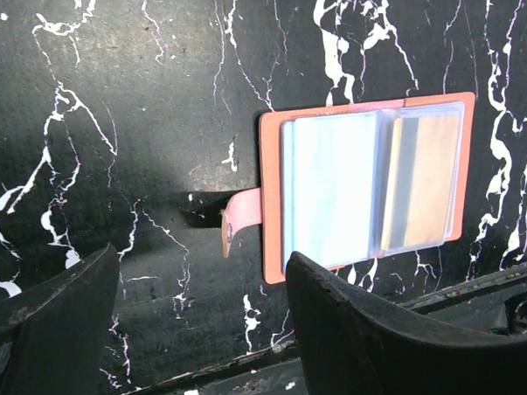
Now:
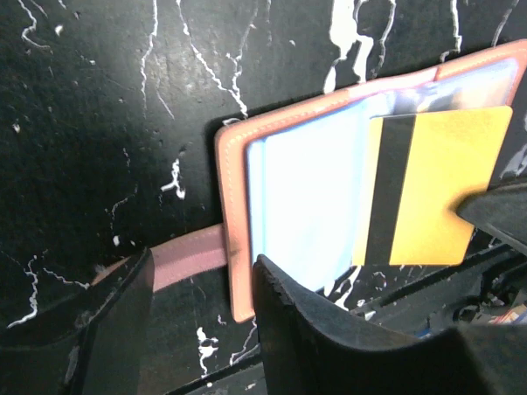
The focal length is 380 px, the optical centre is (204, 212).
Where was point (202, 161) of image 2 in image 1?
[249, 142]
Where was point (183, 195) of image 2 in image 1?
[235, 169]
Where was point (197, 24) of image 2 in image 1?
[245, 59]
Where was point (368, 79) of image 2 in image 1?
[355, 102]
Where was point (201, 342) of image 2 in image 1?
[247, 311]
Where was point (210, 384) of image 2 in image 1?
[253, 371]
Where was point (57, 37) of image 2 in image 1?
[172, 60]
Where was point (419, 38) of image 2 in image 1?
[386, 77]
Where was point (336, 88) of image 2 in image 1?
[334, 105]
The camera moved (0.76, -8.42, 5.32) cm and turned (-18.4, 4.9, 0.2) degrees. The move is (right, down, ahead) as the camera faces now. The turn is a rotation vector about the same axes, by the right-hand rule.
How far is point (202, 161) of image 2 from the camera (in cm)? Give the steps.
In image 1: (249, 142)
Lens distortion: small
With the camera's turn undone = (249, 142) rotated by (18.4, -4.9, -0.2) degrees = (219, 4)
Disparity in y = 4 - 161 = -157 px
Pixels from centre = 4 - 212 = -208 px
Depth = (focal length * move down - pixels from centre * move ahead) / disparity = (380 * (-8.42) - (-208) * 5.32) / (-157) = (-3199.6 - (-1106.56)) / (-157) = -2093.04 / (-157) = 13.3 cm
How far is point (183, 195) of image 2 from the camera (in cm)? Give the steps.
In image 1: (235, 169)
Lens distortion: small
With the camera's turn undone = (235, 169) rotated by (18.4, -4.9, -0.2) degrees = (203, 36)
Disparity in y = 36 - 195 = -159 px
Pixels from centre = 36 - 212 = -176 px
Depth = (focal length * move down - pixels from centre * move ahead) / disparity = (380 * (-8.42) - (-176) * 5.32) / (-159) = (-3199.6 - (-936.32)) / (-159) = -2263.28 / (-159) = 14.2 cm
